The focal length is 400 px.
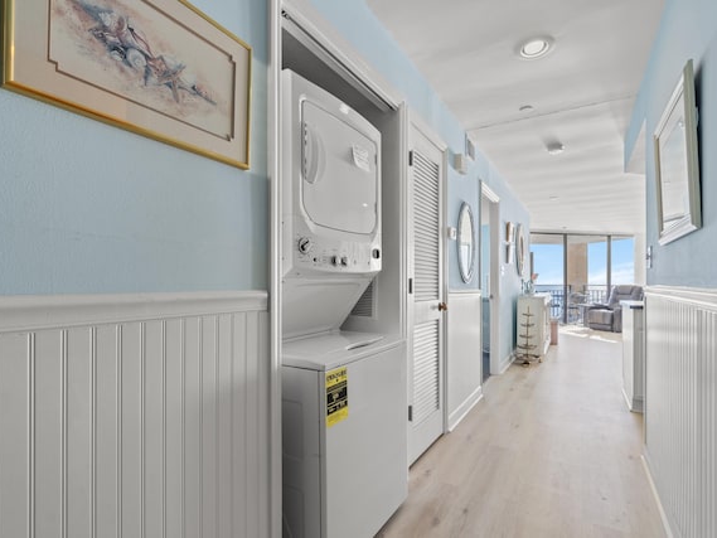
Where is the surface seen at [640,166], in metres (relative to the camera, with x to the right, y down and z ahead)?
(2.48, -0.90, 3.50)

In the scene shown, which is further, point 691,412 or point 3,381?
point 691,412

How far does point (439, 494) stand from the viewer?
202cm

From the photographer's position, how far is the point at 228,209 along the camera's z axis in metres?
1.17

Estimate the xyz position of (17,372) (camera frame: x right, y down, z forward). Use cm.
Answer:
(-62, 19, 72)

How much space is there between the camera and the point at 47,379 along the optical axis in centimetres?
76

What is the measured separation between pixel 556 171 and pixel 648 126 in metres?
2.39

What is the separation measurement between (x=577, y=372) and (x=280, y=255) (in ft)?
14.8

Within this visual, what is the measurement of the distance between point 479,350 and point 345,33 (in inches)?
114

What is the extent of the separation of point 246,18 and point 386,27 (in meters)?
1.11

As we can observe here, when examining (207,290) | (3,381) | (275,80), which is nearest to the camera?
(3,381)

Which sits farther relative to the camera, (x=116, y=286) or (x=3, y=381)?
(x=116, y=286)

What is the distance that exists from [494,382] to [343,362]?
3327 mm

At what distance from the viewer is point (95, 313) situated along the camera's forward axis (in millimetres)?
834

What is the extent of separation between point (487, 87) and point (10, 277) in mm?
2815

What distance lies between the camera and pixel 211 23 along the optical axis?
1.08 meters

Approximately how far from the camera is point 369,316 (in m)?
2.17

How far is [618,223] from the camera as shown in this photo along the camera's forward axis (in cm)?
838

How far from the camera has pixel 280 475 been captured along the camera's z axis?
1317 mm

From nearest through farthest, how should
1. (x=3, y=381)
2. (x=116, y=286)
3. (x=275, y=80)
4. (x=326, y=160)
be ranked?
(x=3, y=381) → (x=116, y=286) → (x=275, y=80) → (x=326, y=160)

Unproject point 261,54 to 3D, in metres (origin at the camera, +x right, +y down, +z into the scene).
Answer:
(-0.31, -0.69, 1.28)

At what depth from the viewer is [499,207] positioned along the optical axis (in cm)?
484

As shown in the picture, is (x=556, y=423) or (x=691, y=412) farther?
(x=556, y=423)
